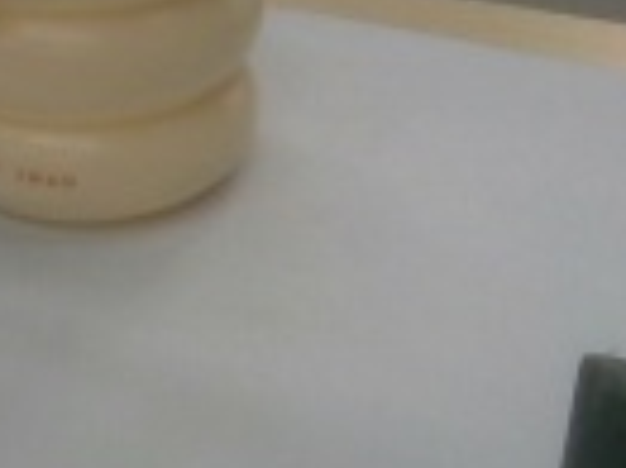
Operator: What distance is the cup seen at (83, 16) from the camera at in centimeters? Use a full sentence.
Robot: The picture puts the cup seen at (83, 16) at a depth of 27.2 cm.
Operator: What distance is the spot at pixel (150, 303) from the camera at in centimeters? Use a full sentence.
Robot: The picture puts the spot at pixel (150, 303) at a depth of 28.0 cm.
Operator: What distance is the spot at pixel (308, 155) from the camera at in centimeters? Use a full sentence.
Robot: The picture puts the spot at pixel (308, 155) at a depth of 35.3 cm.
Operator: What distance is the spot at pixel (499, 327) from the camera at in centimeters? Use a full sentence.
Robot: The picture puts the spot at pixel (499, 327) at a depth of 28.3 cm.
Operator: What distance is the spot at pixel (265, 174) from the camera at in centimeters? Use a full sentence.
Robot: The picture puts the spot at pixel (265, 174) at a depth of 34.0 cm.
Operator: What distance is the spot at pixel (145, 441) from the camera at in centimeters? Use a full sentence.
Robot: The picture puts the spot at pixel (145, 441) at a depth of 23.6 cm.
